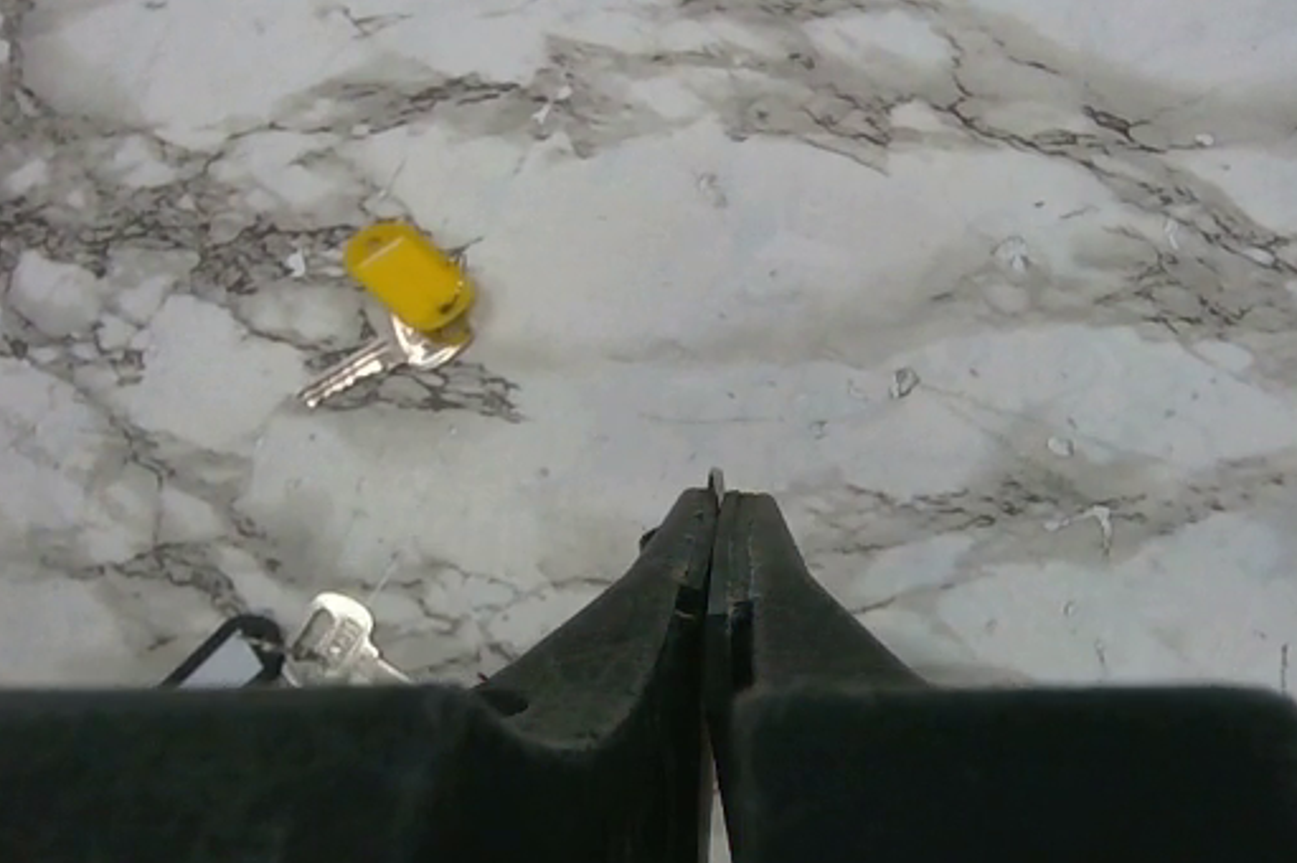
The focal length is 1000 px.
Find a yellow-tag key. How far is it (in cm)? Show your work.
Pixel: (394, 262)
Edge pixels: (384, 303), (435, 246)
Span in the image = √((435 − 384)² + (303 − 246)²) = 76 px
Actual span ≈ 2.2 cm
Distance from the camera = focal length × actual span ÷ span in the image = 1000 × 2.2 ÷ 76 = 28.9 cm
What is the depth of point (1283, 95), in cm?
26.5
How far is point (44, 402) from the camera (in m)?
0.297
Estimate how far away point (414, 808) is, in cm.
3.1
